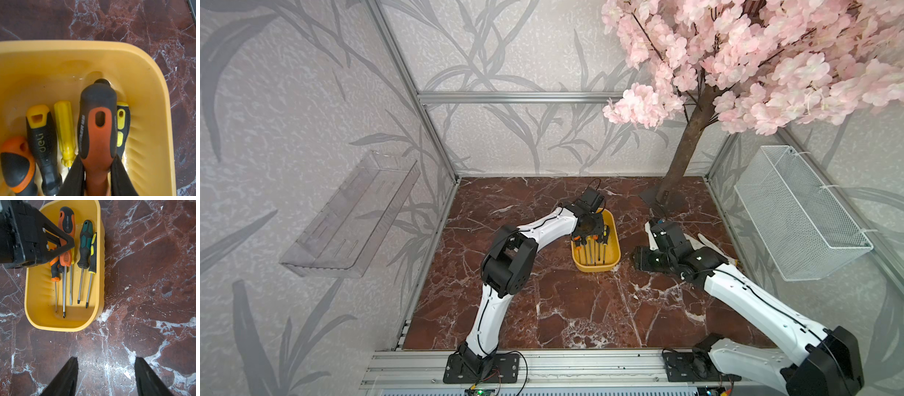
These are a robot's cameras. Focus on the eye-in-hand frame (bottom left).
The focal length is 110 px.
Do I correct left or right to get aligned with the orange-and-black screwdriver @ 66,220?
left

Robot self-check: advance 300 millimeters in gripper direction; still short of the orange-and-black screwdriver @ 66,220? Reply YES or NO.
NO.

